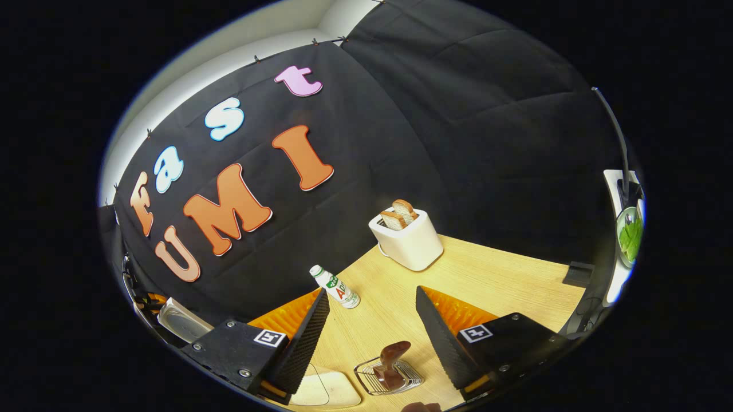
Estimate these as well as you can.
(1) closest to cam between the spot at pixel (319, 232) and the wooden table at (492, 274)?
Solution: the wooden table at (492, 274)
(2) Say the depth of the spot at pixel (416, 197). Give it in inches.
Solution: 36.4 in
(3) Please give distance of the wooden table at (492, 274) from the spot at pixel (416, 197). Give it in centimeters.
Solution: 65.6 cm
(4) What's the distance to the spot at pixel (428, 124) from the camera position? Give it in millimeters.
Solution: 764 mm
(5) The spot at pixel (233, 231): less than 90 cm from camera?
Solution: yes
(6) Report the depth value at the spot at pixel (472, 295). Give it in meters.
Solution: 0.301 m
